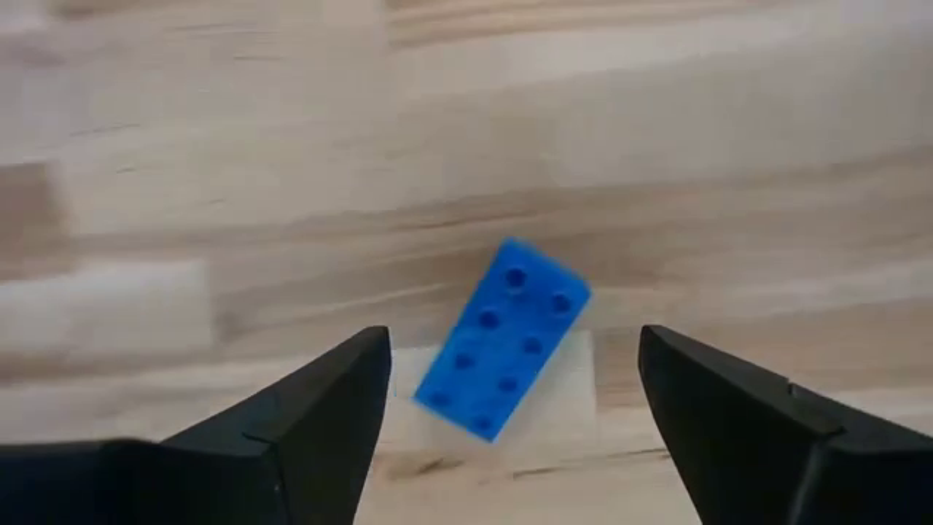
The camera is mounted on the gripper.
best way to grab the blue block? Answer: Rotate to match its angle, grip the long sides.
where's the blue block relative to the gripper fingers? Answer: The blue block is between the two black gripper fingers, lying on the wood.
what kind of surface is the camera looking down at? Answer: It's a light wooden surface with visible grain.
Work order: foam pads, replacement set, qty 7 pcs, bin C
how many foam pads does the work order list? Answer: The work order lists 7 pcs of foam pads.
Would you say the long blue brick @ [502, 339] is less than 10 cm from the gripper's fingertips? Reply YES or NO. Answer: YES
